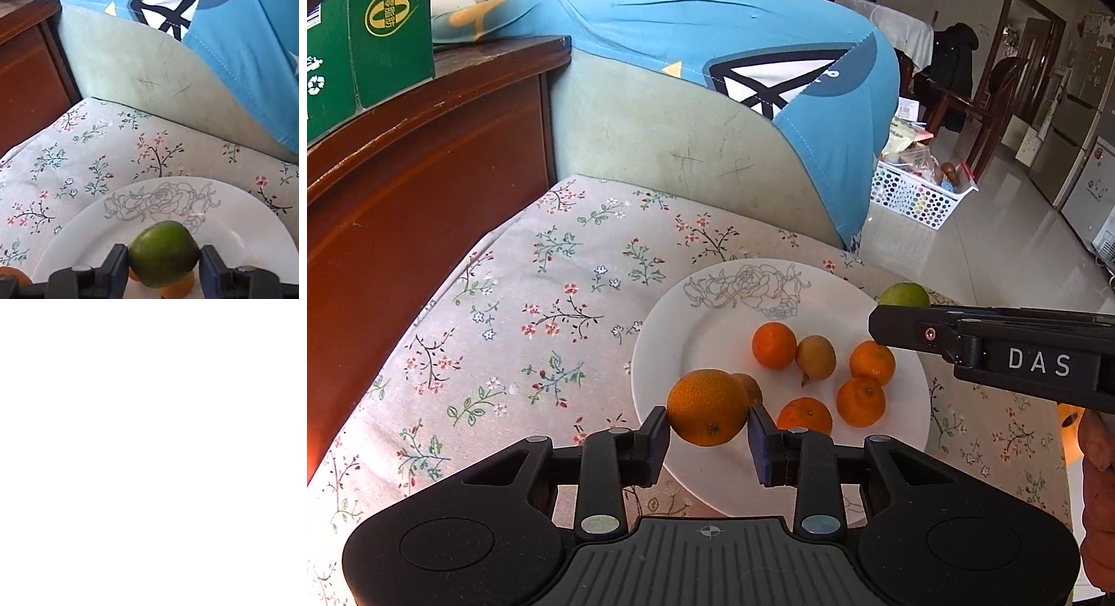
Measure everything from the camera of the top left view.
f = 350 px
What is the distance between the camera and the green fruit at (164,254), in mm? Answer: 134 mm.
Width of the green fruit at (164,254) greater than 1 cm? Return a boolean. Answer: True
